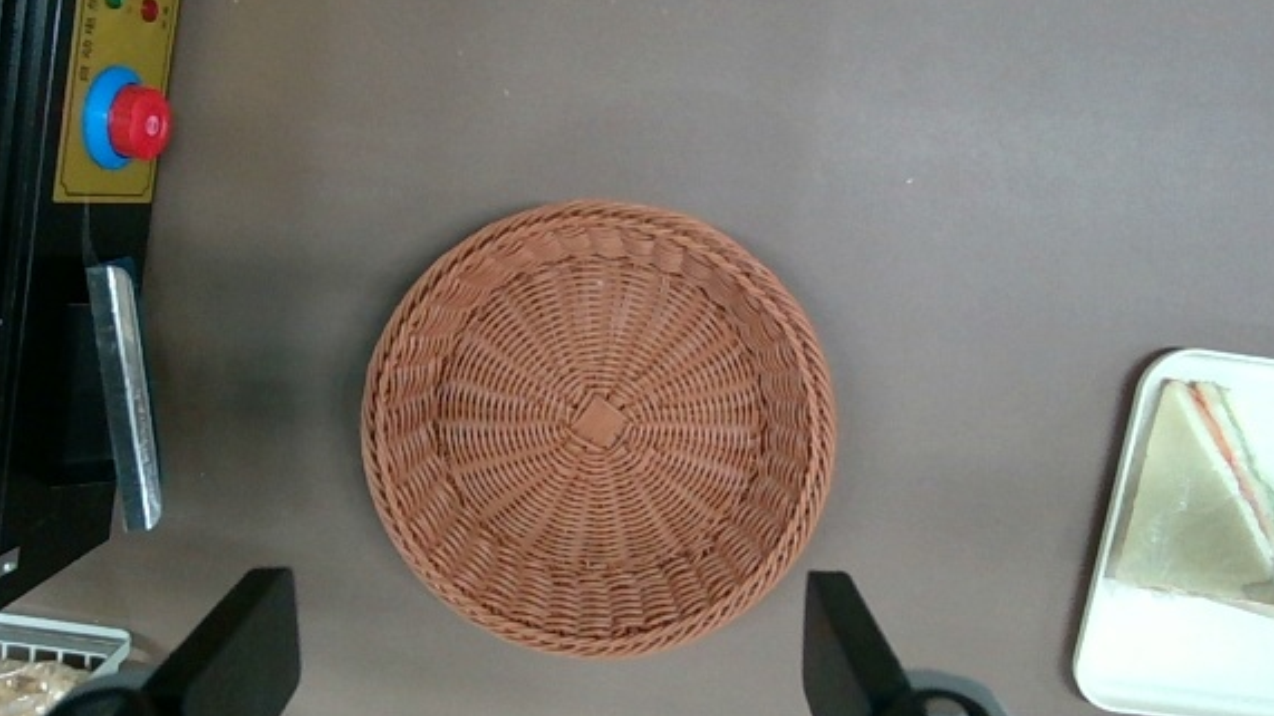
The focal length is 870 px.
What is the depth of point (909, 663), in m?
0.616
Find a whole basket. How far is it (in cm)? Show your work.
Pixel: (599, 400)
Opposite edges: (362, 428), (833, 428)
Size in the image = 833 - 362 = 471 px
Actual size: about 29.0 cm
Depth = focal length * actual size / size in the image = 870 * 29.0 / 471 = 53.6 cm
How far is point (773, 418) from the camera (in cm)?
56.2
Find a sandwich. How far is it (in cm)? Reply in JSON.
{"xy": [1208, 534], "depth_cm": 55.8}
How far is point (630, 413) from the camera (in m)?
0.573
